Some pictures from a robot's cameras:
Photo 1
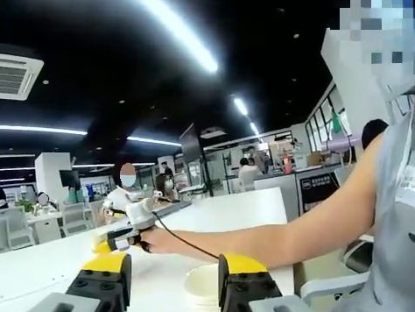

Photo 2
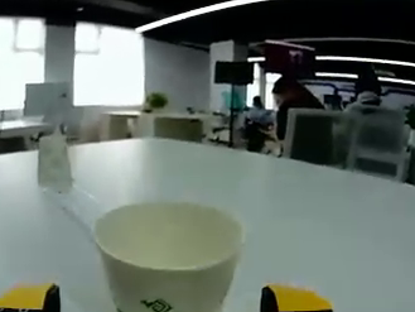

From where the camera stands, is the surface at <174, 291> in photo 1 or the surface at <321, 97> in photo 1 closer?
The surface at <174, 291> in photo 1.
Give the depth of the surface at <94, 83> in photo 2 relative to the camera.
Approx. 5.06 m.
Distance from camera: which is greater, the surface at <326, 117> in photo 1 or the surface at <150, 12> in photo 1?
The surface at <326, 117> in photo 1.
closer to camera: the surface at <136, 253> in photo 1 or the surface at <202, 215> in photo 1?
The surface at <136, 253> in photo 1.
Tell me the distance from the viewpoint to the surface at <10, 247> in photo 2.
Approx. 0.21 m.
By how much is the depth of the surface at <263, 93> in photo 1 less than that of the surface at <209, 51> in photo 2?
2.78 m.
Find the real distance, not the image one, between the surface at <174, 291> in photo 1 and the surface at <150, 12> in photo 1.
Approx. 2.45 m.
